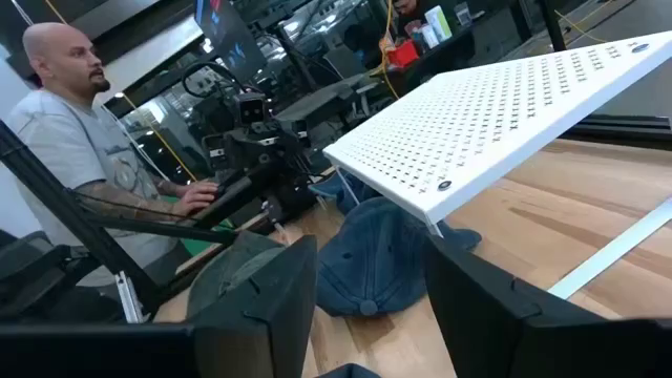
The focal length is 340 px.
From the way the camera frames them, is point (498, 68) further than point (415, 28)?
No

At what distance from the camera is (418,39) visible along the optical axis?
89.17 inches

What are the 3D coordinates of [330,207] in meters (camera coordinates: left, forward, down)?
(0.024, 0.684, 0.036)

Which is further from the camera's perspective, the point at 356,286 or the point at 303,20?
the point at 303,20

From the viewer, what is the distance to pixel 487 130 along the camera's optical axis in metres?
0.26

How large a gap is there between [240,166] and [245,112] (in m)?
0.09

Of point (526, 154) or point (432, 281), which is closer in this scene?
point (432, 281)

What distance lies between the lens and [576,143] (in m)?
0.43

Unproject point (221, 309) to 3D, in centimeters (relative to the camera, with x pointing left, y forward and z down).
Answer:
(2.2, 6.1, 2.2)

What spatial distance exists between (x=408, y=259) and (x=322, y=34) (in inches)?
132.17

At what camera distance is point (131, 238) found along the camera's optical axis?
2.564 ft

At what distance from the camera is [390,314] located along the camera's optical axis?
1.137 feet

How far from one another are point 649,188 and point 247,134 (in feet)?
1.72

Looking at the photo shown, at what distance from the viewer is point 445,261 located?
3.40 inches

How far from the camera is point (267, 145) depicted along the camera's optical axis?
1.870ft

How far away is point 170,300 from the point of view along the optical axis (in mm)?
721

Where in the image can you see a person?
(74, 158)

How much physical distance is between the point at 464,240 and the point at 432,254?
0.29m
